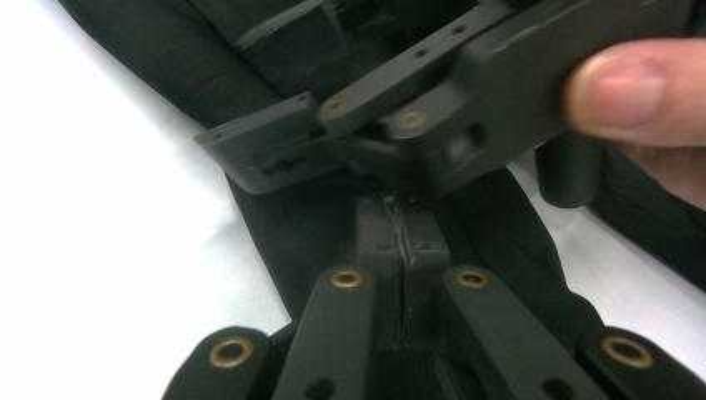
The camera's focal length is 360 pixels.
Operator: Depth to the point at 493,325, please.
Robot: 5.9 cm
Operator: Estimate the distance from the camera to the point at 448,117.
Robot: 8.5 cm
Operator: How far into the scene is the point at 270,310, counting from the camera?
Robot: 12.2 cm
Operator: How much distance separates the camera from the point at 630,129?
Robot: 7.8 cm
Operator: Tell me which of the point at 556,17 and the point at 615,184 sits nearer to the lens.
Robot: the point at 556,17
